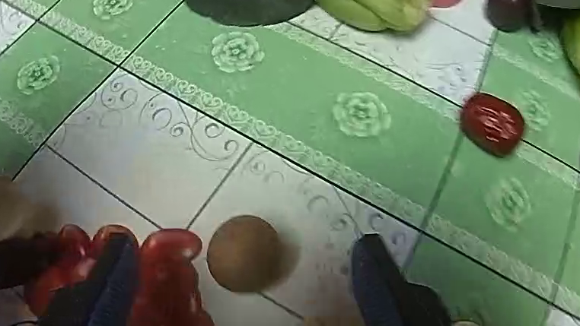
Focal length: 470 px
width (the brown round fruit located at (245, 255)):
2.5 centimeters.
the brown round fruit located at (245, 255) depth from viewpoint:
14.1 centimeters.
